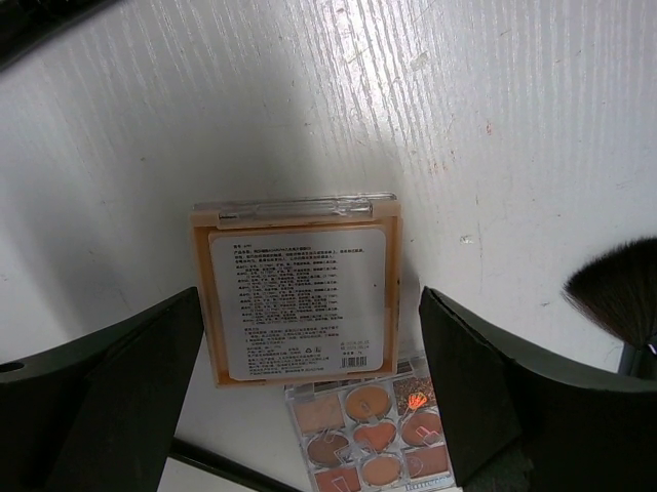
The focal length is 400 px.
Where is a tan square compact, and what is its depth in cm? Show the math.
Location: (300, 274)
Edges: (201, 296), (398, 284)
Size in the image = sqrt((398 - 201)**2 + (296 - 284)**2) = 197 px
True size ~ 6.9 cm
Depth = focal length * true size / size in the image = 400 * 6.9 / 197 = 14.0 cm
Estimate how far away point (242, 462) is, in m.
0.184
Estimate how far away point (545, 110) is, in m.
0.135
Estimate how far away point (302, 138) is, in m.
0.132
